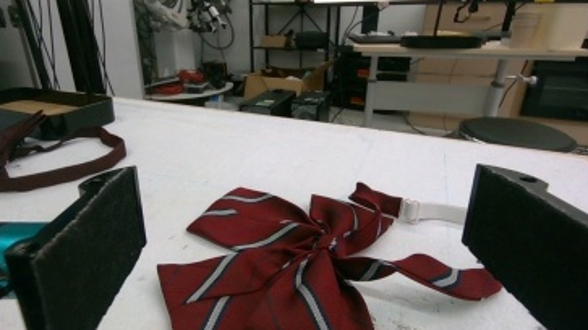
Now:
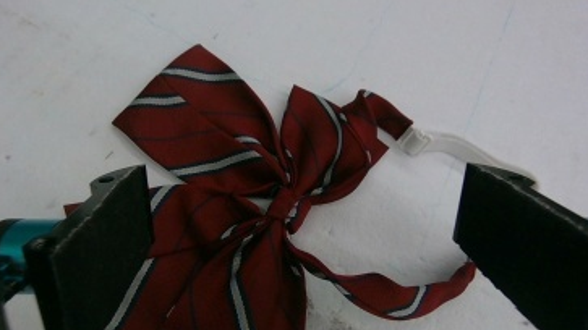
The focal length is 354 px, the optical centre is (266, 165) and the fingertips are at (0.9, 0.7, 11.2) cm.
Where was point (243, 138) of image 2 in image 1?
[284, 220]
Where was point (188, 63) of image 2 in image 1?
[236, 194]
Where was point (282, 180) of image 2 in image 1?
[320, 233]
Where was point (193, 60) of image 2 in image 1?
[239, 193]
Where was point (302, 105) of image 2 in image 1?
[320, 202]
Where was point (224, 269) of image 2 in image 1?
[289, 284]
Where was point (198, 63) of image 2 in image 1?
[243, 194]
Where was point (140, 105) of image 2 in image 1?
[206, 216]
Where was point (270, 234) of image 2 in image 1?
[321, 256]
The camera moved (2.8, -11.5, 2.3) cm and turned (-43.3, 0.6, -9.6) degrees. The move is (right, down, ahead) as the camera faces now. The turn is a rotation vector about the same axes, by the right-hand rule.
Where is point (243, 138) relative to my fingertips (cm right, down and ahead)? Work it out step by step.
Match in image 1: (284, 220)
Lens distortion: small
Corrected for the turn = (284, 220) rotated by (43.3, -0.6, 9.6) degrees = (298, -74)
Disparity in y = -74 - 138 = -212 px
Pixels from centre = -74 - 165 = -239 px
Depth = (focal length × move down - pixels from centre × move ahead) / disparity = (354 × (-11.5) - (-239) × 2.3) / (-212) = (-4071 - (-549.7)) / (-212) = -3521.3 / (-212) = 16.6 cm
Right of the camera = (x - centre x) × depth / focal length = (243 - 266) × 16.6 / 354 = -1.1 cm
Down from the camera = (y - centre y) × depth / focal length = (138 - 165) × 16.6 / 354 = -1.3 cm
Offset = (right, down, depth) - fingertips = (-1.1, -1.3, 16.6) - (0.9, 0.7, 11.2) = (-2.0, -2.0, 5.4) cm
Between the fingers? no
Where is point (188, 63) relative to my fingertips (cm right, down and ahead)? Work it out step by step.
Match in image 1: (236, 194)
Lens distortion: small
Corrected for the turn = (236, 194) rotated by (43.3, -0.6, 9.6) degrees = (245, -125)
Disparity in y = -125 - 63 = -188 px
Pixels from centre = -125 - 165 = -290 px
Depth = (focal length × move down - pixels from centre × move ahead) / disparity = (354 × (-11.5) - (-290) × 2.3) / (-188) = (-4071 - (-667)) / (-188) = -3404 / (-188) = 18.1 cm
Right of the camera = (x - centre x) × depth / focal length = (188 - 266) × 18.1 / 354 = -4.0 cm
Down from the camera = (y - centre y) × depth / focal length = (63 - 165) × 18.1 / 354 = -5.2 cm
Offset = (right, down, depth) - fingertips = (-4.0, -5.2, 18.1) - (0.9, 0.7, 11.2) = (-4.9, -5.9, 6.9) cm
Between the fingers? no
